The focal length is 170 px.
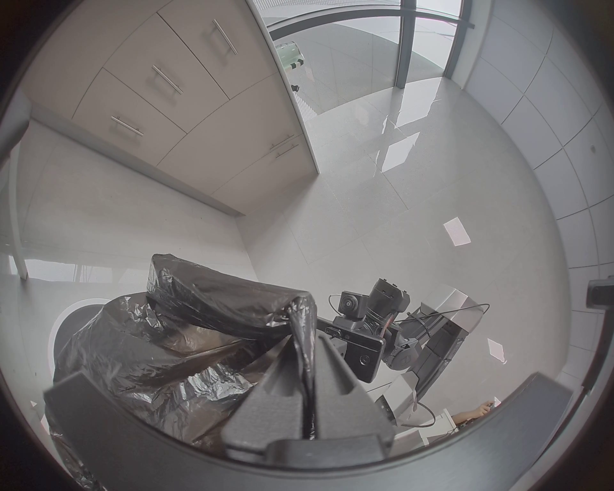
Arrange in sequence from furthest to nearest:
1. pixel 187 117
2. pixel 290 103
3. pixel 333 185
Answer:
pixel 333 185
pixel 290 103
pixel 187 117

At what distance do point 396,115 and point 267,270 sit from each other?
169.5cm

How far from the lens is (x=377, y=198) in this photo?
105.7cm

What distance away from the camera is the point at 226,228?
3.757 ft

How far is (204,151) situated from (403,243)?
123.7cm

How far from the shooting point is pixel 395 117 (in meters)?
1.080

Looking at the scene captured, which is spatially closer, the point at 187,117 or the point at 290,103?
the point at 187,117

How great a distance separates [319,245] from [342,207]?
12.08 inches

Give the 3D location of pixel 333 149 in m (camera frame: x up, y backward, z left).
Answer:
(0.769, -1.182, -0.225)

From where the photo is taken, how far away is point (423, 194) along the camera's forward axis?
975 millimetres

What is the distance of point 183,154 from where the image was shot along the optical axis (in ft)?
1.903

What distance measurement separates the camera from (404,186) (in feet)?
3.333

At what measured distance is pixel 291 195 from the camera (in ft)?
4.006

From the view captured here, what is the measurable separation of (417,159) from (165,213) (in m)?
1.646

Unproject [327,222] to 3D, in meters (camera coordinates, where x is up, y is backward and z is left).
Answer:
(0.161, -1.125, -0.156)

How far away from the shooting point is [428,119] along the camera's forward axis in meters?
1.001

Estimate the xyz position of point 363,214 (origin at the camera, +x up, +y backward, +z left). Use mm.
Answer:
(216, -1070, -393)

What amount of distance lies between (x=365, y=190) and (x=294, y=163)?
52.0 cm

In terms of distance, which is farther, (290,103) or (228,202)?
(228,202)

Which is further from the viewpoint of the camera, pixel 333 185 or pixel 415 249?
pixel 333 185

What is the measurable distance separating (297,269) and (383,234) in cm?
62.6

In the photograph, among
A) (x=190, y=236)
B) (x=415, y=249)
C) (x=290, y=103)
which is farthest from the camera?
(x=415, y=249)

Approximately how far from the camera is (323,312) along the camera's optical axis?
1.036 metres
